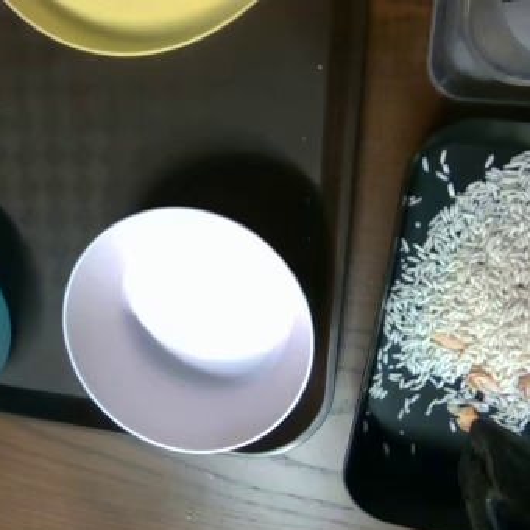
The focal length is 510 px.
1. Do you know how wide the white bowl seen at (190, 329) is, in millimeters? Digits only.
119
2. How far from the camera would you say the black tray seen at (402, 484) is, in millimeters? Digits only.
264
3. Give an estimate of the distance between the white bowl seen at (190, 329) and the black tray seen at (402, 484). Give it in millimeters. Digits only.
138
